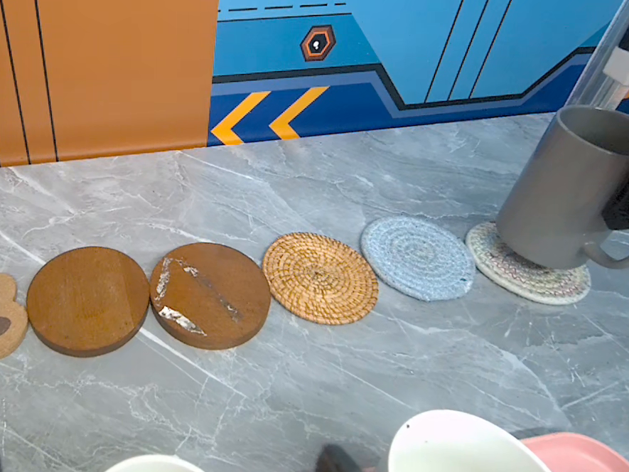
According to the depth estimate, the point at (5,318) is 14 inches from the camera.
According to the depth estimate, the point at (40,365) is 14 inches from the camera.
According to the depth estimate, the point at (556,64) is 33 inches from the camera.
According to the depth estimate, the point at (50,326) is 14 inches from the camera.
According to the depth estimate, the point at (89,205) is 19 inches from the camera.
